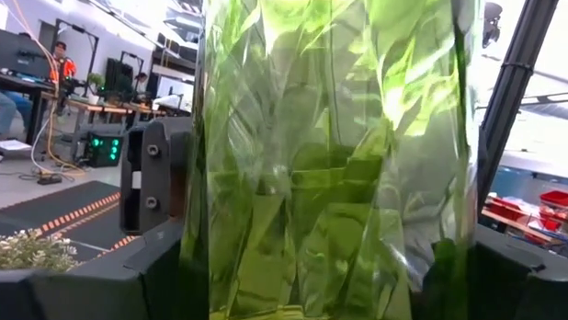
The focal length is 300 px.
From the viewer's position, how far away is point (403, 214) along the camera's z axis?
0.223 feet

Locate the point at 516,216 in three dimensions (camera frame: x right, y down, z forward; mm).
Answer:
(3157, 769, 4011)

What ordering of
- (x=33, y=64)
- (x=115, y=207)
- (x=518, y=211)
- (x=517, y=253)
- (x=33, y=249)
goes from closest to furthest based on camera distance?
1. (x=517, y=253)
2. (x=33, y=249)
3. (x=115, y=207)
4. (x=33, y=64)
5. (x=518, y=211)

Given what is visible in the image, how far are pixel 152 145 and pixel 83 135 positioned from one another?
4.890 meters

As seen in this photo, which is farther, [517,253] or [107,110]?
[107,110]

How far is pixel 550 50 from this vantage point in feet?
13.636

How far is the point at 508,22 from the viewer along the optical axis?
327.0 cm

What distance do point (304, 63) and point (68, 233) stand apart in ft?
9.666

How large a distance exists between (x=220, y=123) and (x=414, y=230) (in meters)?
0.051

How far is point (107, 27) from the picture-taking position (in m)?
4.489

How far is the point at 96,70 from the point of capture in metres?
4.496

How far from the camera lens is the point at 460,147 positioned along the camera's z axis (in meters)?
0.070

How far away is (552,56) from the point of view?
13.730 ft

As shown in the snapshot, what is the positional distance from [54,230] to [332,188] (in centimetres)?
299.8

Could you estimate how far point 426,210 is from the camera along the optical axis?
0.068 metres

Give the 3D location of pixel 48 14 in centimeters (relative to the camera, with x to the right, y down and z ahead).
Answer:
(-318.6, -196.8, 398.9)

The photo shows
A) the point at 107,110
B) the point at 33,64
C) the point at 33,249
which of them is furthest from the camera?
the point at 107,110

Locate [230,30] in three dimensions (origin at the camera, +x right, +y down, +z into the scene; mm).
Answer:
(-13, -32, 73)

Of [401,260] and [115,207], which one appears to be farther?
[115,207]

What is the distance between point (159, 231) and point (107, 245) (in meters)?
2.759

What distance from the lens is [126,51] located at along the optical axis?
4.664 metres

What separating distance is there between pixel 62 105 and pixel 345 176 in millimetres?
4866

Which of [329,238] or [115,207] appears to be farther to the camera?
[115,207]
